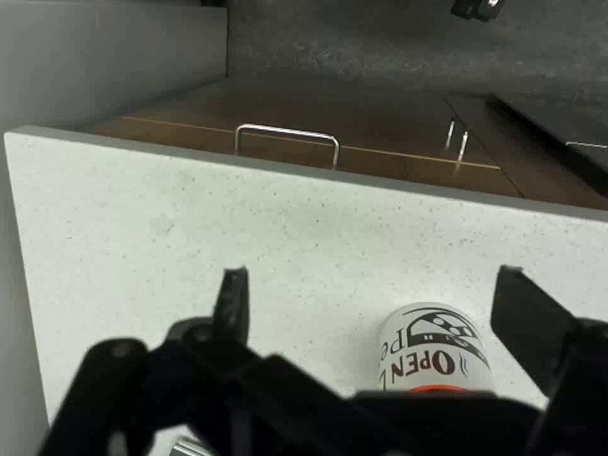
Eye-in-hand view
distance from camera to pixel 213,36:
98.0 cm.
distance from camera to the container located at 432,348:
33.1 cm.
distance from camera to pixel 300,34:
121.7 cm.
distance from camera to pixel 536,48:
115.7 cm.
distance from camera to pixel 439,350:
32.7 cm.
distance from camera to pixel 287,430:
8.1 cm.
